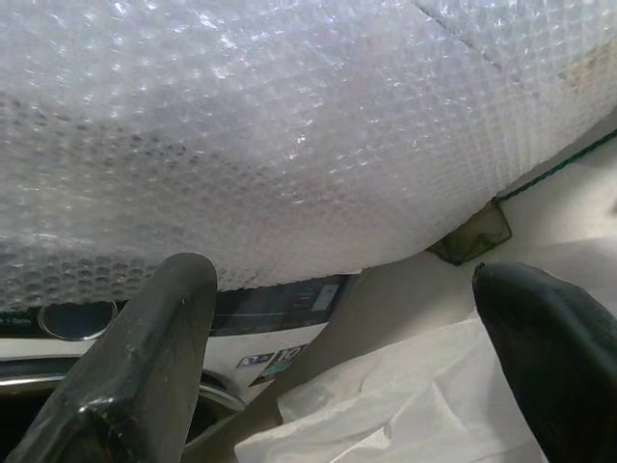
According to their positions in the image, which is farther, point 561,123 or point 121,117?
point 561,123

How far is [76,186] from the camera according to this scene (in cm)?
16.6

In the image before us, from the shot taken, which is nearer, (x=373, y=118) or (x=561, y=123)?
(x=373, y=118)

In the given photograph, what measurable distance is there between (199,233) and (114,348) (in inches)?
6.15

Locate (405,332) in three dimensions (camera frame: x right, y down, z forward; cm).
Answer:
(12.2, 12.9, 50.2)

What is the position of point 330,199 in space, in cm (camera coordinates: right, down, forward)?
(1.2, -1.8, 22.3)

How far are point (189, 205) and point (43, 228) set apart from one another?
2.56 inches

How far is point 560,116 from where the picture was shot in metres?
0.257

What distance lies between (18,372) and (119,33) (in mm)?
284

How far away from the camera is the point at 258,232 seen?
0.226m

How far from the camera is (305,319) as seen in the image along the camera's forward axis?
0.437m

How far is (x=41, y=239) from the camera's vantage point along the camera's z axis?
0.183m

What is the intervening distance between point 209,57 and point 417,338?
0.370 m

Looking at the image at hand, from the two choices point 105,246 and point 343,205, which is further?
point 343,205

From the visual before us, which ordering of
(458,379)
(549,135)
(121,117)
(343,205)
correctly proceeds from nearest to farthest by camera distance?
(121,117), (343,205), (549,135), (458,379)

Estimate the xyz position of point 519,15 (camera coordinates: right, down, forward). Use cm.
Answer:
(9.5, -9.7, 17.6)

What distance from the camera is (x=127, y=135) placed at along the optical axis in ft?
0.502

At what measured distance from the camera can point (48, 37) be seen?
12.2 centimetres

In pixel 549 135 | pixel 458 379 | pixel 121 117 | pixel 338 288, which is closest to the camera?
pixel 121 117

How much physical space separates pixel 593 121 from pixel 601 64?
0.072 meters

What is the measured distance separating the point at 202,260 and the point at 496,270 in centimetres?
6.9

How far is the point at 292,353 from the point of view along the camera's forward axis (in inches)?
19.12

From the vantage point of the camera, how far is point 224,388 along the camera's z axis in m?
0.457
